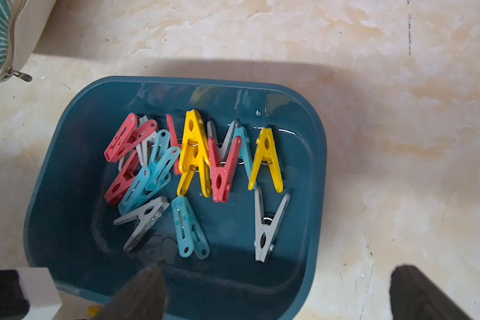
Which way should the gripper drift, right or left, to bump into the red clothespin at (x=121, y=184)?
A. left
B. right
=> A
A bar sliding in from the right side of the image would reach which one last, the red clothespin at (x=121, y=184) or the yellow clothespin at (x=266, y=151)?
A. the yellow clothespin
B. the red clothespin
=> B
